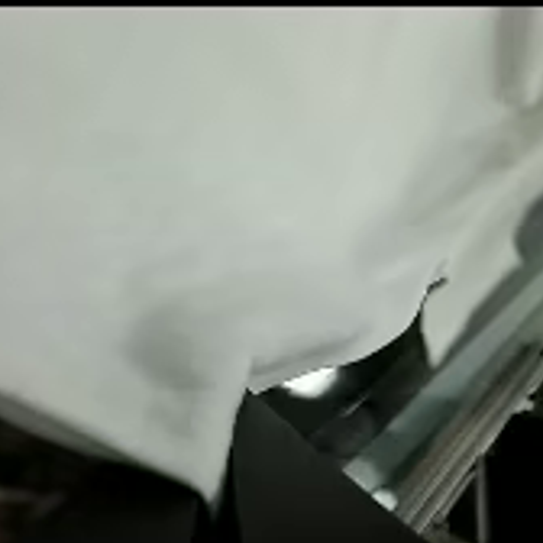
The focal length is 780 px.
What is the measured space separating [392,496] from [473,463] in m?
0.116

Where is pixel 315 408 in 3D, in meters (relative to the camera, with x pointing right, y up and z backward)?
(0.029, -0.091, -0.515)

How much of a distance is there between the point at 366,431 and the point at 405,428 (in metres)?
0.043

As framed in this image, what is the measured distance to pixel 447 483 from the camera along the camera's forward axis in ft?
2.173

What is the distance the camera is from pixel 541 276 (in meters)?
0.838

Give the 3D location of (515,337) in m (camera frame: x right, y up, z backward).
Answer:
(0.248, -0.068, -0.807)

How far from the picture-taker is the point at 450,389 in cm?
65.9

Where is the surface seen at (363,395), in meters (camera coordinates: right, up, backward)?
(0.066, -0.090, -0.566)

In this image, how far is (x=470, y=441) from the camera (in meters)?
0.713

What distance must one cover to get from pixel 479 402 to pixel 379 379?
8.12 inches

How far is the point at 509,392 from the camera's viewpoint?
0.787 meters

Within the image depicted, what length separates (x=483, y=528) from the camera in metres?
0.729

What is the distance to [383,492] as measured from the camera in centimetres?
58.5

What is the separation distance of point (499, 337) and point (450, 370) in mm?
118

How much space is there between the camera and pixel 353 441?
552mm

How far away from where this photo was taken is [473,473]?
69.2cm

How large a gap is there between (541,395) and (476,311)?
0.785ft
